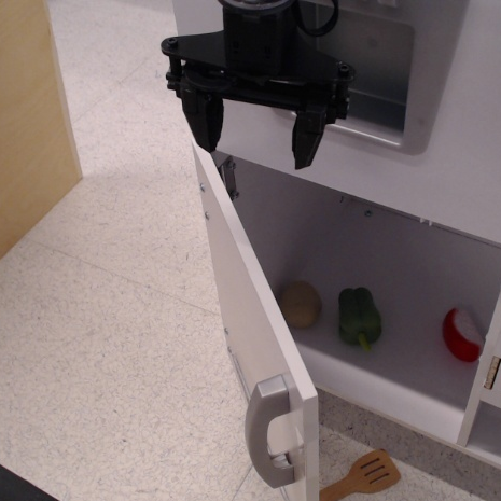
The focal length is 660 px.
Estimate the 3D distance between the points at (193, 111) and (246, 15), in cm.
7.2
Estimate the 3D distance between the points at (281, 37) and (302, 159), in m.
0.079
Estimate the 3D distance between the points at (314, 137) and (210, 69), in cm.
6.8
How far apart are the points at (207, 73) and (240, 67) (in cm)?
3.3
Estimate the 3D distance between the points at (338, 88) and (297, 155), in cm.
4.9
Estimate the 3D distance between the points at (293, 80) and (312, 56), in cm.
1.9
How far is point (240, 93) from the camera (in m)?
0.356
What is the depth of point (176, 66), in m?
0.353
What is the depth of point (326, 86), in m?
0.345
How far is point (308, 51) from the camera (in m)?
0.344
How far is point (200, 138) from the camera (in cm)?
38.0
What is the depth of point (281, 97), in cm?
35.2
